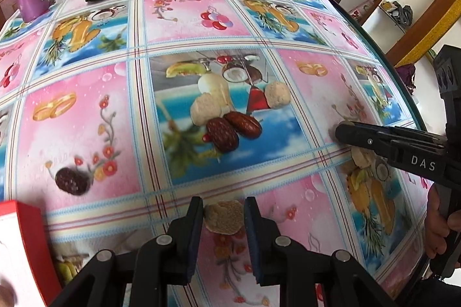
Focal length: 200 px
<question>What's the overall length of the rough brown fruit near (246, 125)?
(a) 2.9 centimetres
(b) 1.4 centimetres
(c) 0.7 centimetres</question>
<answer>a</answer>
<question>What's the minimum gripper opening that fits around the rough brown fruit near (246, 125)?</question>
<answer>1.5 centimetres</answer>
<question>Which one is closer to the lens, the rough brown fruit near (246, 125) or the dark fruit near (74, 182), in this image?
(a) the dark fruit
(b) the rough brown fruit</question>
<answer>a</answer>
